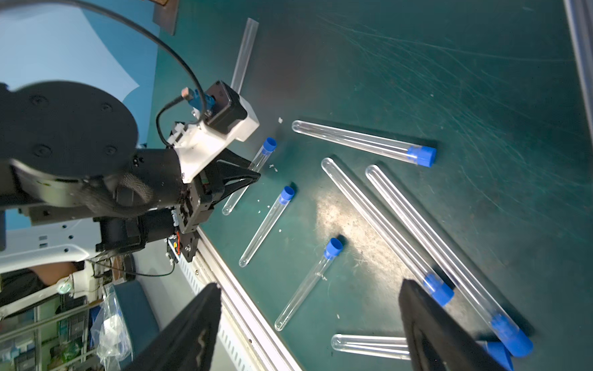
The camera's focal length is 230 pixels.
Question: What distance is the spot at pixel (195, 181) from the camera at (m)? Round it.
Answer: roughly 0.23 m

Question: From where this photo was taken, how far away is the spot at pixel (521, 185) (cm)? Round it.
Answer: roughly 15 cm

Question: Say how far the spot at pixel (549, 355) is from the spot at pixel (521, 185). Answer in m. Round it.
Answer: roughly 0.11 m

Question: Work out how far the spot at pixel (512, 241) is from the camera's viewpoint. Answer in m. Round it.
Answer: roughly 0.16 m

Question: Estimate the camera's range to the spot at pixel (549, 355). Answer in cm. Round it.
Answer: roughly 15 cm

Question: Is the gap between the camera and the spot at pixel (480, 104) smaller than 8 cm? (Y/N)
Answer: N

